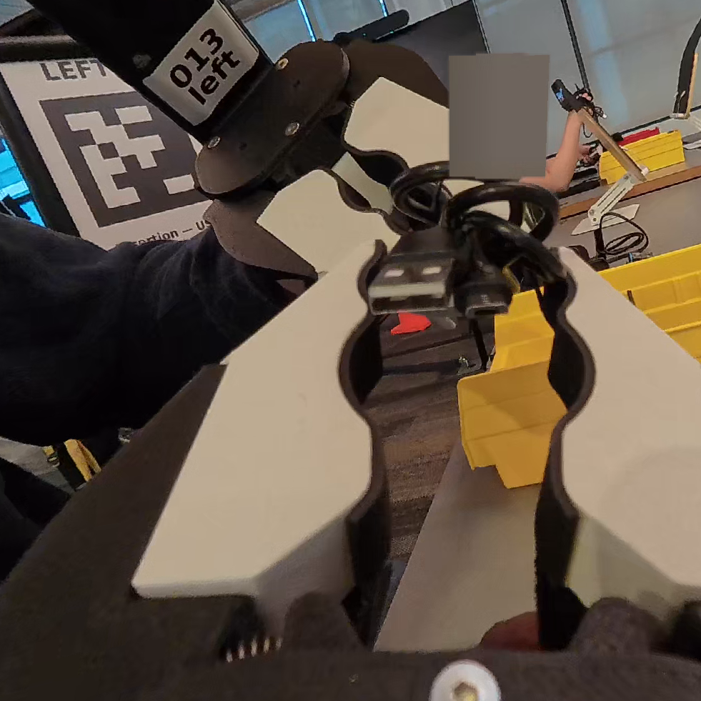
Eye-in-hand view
### Could you tell me how far apart the square-patterned marker board @ <103, 138> and the point at <161, 174> really are, in mm? No need to be exact.
It comes to 72 millimetres.

### What is the depth value of the plug @ <408, 284>, in mm? No need to be exact.
The depth is 99 millimetres.

### Between the point at <489, 529> and the square-patterned marker board @ <103, 138>, what's closest to the camera?
The point at <489, 529> is nearer.

### Guess how far the point at <329, 528> is from the lens. I need it in mm. No need to be exact.
72 millimetres, roughly.

### Which is farther from the spot the photo was taken from, the point at <360, 75> or the point at <571, 169>?
It would be the point at <571, 169>.

### How far into the scene is the point at <141, 556>, counting from the camera, in mm? No need to be exact.
That's 73 millimetres.

### How far is the point at <654, 431> from where the picture was taken, in mm? No need to be exact.
The depth is 76 millimetres.

